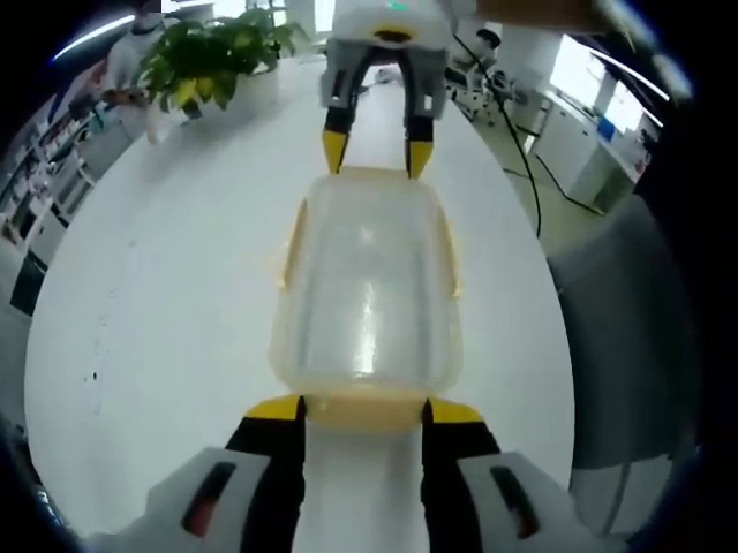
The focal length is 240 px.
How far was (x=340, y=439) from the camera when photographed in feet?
0.53

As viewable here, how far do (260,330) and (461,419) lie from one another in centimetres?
18.1

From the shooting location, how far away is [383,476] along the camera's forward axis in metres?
0.15

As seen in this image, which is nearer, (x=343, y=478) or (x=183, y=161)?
(x=343, y=478)

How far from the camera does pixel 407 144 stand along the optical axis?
174 millimetres

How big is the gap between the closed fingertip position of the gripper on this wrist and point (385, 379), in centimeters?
4.9

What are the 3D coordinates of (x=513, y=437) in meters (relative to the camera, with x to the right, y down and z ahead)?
(0.137, 0.140, 0.162)

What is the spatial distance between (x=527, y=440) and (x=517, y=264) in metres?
0.20

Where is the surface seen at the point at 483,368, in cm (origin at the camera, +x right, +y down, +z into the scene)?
(10.7, 7.5, 19.5)

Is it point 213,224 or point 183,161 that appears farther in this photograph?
point 183,161

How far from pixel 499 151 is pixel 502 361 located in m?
2.64

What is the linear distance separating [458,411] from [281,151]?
1.345 ft

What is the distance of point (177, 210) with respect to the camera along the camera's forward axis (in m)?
0.28

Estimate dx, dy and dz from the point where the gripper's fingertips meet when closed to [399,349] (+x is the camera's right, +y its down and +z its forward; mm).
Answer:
(28, -3, 52)

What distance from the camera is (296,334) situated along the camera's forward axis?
7.18 inches

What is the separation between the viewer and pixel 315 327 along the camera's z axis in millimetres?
184

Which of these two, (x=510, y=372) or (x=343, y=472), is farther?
(x=510, y=372)

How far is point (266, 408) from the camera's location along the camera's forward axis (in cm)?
8.7

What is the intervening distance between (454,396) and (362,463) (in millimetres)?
95

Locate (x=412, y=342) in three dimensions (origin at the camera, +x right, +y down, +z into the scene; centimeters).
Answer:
(3.5, 4.3, 18.0)

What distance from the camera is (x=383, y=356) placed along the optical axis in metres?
0.17

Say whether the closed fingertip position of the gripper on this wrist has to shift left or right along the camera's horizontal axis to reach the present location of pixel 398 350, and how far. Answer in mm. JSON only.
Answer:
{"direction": "right", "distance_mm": 27}

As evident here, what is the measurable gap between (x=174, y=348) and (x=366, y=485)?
0.22 meters

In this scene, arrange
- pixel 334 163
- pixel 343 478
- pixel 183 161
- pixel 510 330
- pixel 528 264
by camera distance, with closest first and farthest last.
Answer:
1. pixel 343 478
2. pixel 334 163
3. pixel 510 330
4. pixel 528 264
5. pixel 183 161

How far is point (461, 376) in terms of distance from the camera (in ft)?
0.63

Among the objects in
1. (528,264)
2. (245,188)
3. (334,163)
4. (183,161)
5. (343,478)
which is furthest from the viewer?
(183,161)

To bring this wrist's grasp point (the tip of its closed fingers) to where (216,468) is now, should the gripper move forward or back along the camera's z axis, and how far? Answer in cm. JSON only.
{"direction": "back", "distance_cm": 7.9}
